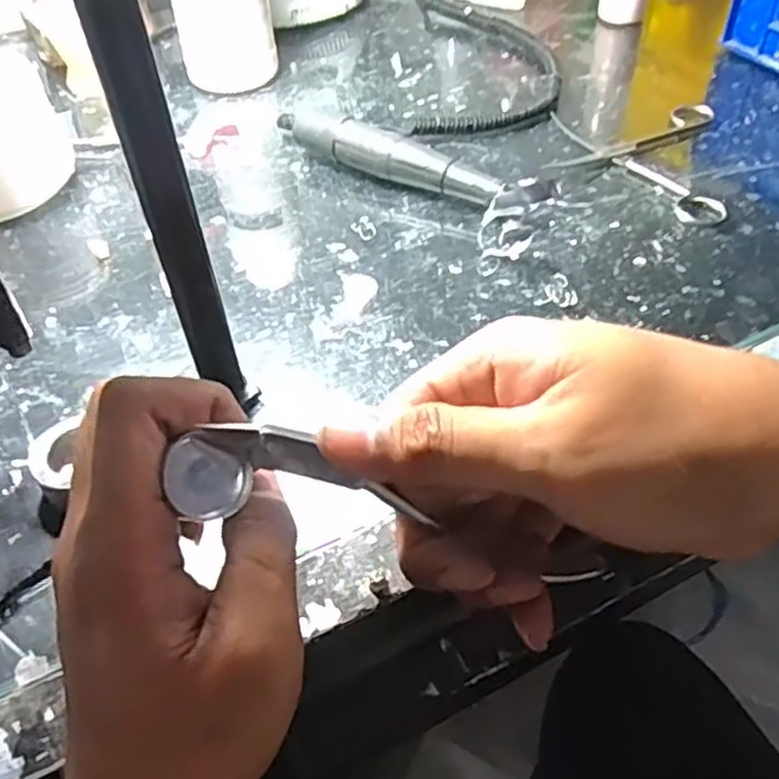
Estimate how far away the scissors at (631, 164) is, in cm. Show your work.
Edges: (549, 115), (714, 115)
True size across the view ≈ 10.3 cm
Size in the image = 714 - 549 = 165 px
Focal length ≈ 750 px
Distance from the camera = focal length · true size / size in the image = 750 · 10.3 / 165 = 46.8 cm
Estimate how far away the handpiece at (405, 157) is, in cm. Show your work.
Edges: (278, 119), (501, 193)
True size across the view ≈ 14.3 cm
Size in the image = √((501 - 278)² + (193 - 119)²) = 235 px
Distance from the camera = focal length · true size / size in the image = 750 · 14.3 / 235 = 45.6 cm
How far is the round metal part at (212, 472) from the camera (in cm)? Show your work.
Edges: (161, 477), (253, 477)
True size across the view ≈ 2.6 cm
Size in the image = 253 - 161 = 92 px
Distance from the camera = focal length · true size / size in the image = 750 · 2.6 / 92 = 21.2 cm
